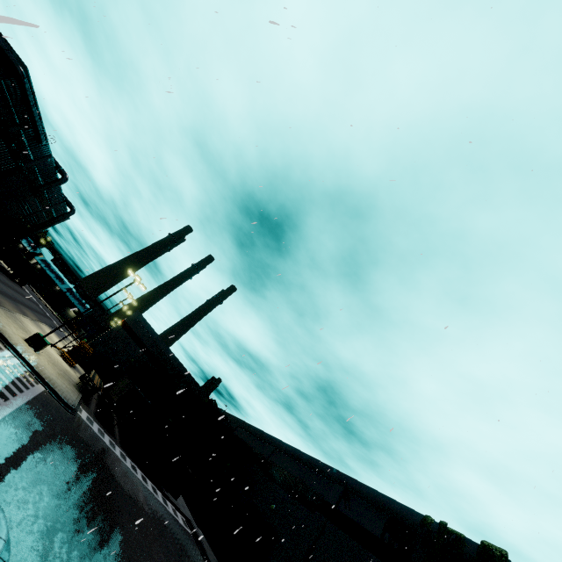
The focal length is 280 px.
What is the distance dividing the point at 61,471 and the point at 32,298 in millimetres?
66153

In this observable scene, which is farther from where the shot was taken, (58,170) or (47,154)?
(58,170)

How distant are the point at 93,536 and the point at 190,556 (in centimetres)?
1294

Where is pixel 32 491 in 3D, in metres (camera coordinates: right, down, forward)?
(-8.28, 7.02, 9.38)

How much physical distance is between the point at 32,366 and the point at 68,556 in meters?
15.5

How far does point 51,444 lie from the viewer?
1336cm

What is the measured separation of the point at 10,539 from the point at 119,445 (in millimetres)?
22711

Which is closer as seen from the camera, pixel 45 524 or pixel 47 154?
pixel 45 524

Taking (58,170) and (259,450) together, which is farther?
(58,170)

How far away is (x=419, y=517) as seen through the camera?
1772 centimetres

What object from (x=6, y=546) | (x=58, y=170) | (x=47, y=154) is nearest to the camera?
(x=6, y=546)

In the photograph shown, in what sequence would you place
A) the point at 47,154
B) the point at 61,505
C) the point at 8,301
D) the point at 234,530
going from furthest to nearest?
the point at 47,154 → the point at 8,301 → the point at 234,530 → the point at 61,505

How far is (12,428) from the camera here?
11375 mm

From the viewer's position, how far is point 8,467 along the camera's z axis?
30.1ft

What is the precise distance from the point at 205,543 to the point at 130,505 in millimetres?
13129

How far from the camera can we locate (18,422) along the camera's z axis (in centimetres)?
1211

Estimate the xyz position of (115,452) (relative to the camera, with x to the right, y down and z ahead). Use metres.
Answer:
(-13.42, 13.92, 22.78)

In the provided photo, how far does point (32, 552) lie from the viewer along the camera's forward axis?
7.38 meters

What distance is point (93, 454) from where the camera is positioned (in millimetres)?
17672

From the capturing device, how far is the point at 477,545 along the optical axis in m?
15.1

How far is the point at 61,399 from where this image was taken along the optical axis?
19.8 metres

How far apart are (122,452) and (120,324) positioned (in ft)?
81.7

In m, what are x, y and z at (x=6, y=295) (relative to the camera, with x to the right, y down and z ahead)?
(-33.72, 1.78, 34.53)
